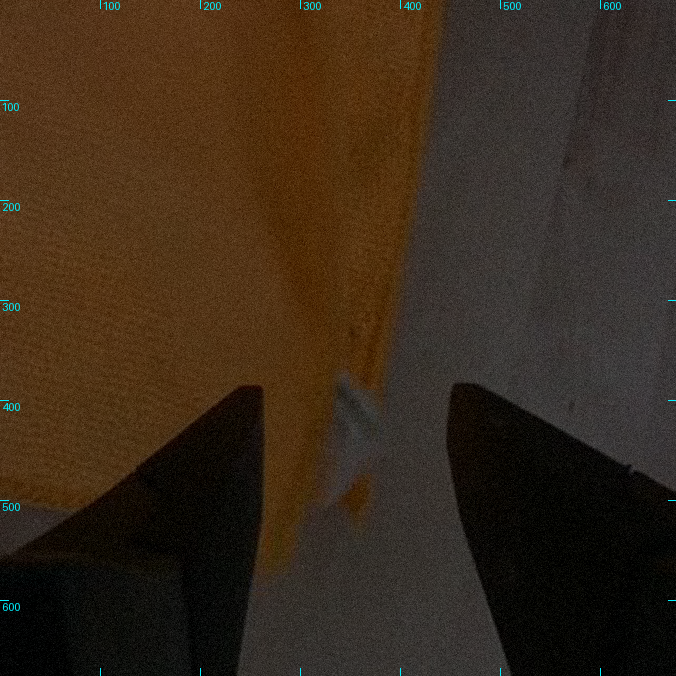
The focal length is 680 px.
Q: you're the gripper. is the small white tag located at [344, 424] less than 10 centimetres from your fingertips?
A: Yes.
